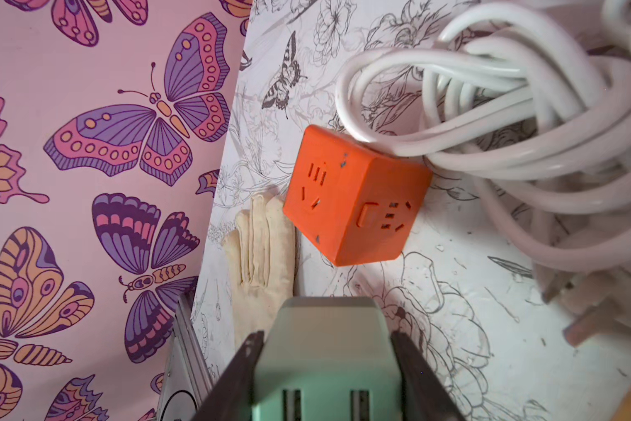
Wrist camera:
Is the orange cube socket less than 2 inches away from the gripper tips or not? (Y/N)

N

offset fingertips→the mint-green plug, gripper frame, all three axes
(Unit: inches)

That's 0.0 inches left, 0.6 inches up and 0.2 inches back.

